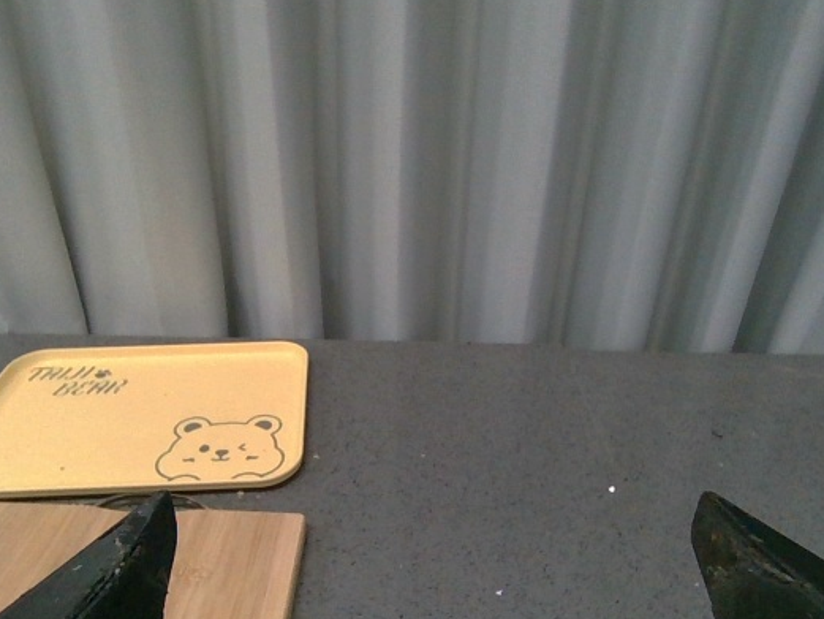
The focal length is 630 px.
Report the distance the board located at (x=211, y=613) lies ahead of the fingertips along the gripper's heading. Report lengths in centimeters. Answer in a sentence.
The approach depth from the fingertips to the board located at (x=211, y=613) is about 16.8 cm.
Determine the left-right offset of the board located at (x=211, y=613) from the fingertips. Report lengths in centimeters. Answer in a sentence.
The side-to-side move that centers the gripper on the board located at (x=211, y=613) is 10.0 cm to the left.
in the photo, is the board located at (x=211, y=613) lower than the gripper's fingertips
Yes.
